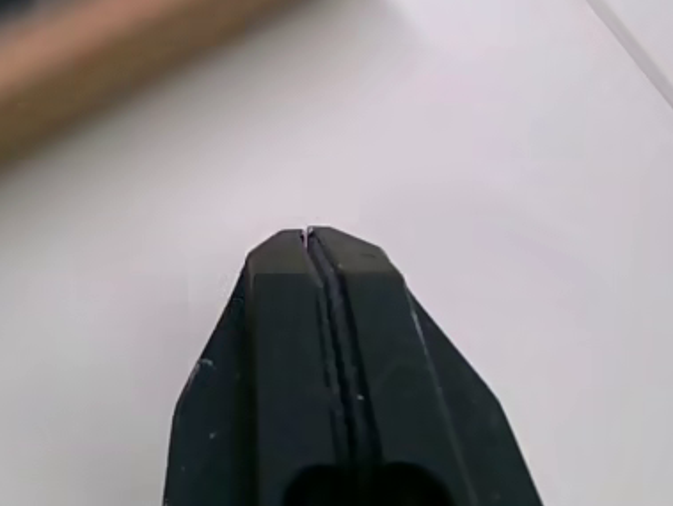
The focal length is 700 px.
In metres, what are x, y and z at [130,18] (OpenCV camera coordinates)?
(-0.035, -0.040, 0.113)

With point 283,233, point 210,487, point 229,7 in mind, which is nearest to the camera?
point 210,487

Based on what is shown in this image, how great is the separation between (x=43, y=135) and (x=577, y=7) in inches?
5.28

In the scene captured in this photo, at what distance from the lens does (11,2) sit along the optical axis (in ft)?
0.356

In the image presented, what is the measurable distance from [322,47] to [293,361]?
0.096 meters

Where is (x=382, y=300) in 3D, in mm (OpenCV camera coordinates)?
(4, 5, 72)

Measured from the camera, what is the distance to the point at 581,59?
0.568 feet

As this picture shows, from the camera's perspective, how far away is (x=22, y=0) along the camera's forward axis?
4.30 inches

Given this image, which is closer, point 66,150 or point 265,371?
point 265,371

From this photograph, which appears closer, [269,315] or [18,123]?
[269,315]

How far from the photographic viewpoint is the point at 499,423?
0.221 ft

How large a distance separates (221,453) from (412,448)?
0.054 feet

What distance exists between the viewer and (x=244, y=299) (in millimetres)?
77

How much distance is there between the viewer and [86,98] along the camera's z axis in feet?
0.391

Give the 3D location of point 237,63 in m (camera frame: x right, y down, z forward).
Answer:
(-0.020, -0.038, 0.137)

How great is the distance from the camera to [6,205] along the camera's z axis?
113 millimetres

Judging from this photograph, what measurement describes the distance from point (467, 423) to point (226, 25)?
0.317 feet

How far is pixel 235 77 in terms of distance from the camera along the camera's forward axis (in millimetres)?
136

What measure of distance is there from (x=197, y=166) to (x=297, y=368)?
0.070 meters

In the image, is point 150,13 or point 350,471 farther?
point 150,13

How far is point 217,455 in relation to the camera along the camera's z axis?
0.062 meters

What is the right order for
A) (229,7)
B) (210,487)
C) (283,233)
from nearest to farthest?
(210,487) < (283,233) < (229,7)
